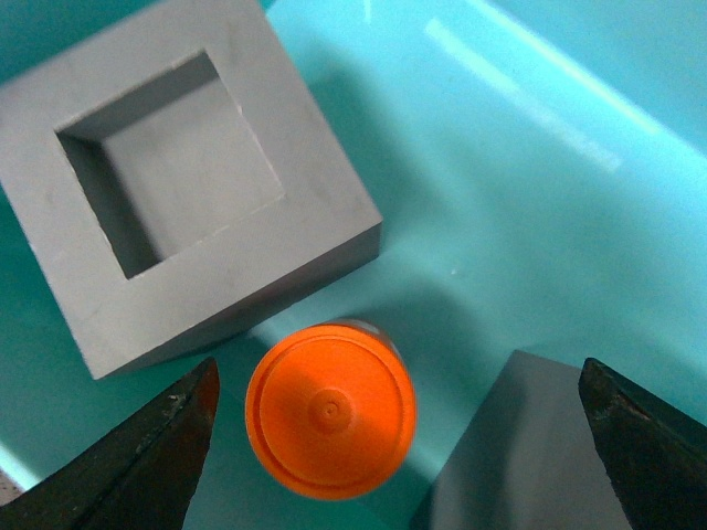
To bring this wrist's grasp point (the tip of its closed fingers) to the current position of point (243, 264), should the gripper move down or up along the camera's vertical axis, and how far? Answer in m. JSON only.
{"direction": "up", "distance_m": 0.024}

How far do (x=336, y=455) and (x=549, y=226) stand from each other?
0.141 metres

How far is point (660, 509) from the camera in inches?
3.05

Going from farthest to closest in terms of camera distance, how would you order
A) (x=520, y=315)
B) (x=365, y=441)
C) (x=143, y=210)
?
(x=520, y=315) > (x=143, y=210) > (x=365, y=441)

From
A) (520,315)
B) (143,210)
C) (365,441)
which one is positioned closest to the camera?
(365,441)

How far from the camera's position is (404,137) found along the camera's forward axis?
0.204 metres

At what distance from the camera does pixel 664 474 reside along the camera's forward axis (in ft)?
0.249

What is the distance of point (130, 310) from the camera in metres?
0.119

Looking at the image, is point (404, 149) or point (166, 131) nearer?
point (166, 131)

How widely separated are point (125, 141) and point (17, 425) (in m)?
0.086

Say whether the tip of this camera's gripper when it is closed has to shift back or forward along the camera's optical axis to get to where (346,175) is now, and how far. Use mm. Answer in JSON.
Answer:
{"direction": "forward", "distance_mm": 21}

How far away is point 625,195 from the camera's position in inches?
7.75

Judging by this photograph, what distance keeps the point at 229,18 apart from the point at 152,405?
110mm

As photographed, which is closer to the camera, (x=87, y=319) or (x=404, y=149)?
(x=87, y=319)

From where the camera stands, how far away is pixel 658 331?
7.48 inches

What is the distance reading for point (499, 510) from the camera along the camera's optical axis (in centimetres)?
13.1

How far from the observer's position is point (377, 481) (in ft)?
0.372

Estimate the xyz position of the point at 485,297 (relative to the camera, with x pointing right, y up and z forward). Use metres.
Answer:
(0.058, -0.012, 0.195)

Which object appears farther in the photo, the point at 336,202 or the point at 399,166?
the point at 399,166

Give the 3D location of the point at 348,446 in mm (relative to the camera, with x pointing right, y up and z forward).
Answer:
(-2, -46, 115)

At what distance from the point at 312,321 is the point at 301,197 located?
0.088 m

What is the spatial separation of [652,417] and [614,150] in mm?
159

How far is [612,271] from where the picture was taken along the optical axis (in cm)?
19.4

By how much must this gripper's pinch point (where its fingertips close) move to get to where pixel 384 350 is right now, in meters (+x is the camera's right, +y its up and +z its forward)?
(0.000, 0.001, 0.016)

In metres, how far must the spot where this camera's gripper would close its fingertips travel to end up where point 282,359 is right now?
0.033

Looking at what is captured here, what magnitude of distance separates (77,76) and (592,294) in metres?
0.208

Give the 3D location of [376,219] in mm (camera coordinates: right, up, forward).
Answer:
(6, 14, 119)
